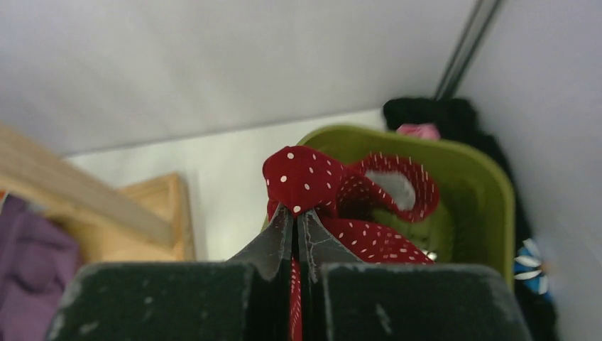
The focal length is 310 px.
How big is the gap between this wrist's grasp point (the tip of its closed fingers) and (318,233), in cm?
5.0

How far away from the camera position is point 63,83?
19.58 inches

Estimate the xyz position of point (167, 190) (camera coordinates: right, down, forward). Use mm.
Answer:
(-251, 35, 580)

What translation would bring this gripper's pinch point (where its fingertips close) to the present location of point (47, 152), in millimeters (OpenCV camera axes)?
(-233, -35, 133)

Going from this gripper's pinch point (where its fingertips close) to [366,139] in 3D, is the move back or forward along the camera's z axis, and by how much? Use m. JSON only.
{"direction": "forward", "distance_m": 0.290}

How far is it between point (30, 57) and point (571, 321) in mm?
824

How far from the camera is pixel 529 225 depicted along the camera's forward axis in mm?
437

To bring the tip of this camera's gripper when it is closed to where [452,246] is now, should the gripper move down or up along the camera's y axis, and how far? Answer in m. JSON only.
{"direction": "down", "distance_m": 0.102}

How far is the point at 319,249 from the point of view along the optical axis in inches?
3.40

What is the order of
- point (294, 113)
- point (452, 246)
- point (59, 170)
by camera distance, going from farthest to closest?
point (294, 113) → point (452, 246) → point (59, 170)

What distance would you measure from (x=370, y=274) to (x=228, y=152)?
0.619 metres

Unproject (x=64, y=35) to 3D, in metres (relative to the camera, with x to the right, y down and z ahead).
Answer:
(-0.327, -0.189, 0.423)

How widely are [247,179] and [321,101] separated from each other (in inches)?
8.28

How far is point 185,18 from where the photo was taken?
0.422m

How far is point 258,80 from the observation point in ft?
1.772

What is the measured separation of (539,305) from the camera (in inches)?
16.09

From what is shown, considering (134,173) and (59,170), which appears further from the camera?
(134,173)

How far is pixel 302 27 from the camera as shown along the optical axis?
1.489ft

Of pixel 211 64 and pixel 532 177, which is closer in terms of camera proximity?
pixel 532 177

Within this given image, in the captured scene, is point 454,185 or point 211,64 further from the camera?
point 211,64

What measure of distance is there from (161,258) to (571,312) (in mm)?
609

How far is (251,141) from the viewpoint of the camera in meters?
0.637

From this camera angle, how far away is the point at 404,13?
0.450 metres

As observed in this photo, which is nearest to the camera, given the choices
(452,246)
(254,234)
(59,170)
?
(59,170)

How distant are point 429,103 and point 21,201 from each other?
816 mm

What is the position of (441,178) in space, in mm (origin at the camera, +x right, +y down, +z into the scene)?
(215, 11, 463)

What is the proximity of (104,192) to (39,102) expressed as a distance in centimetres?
31.5
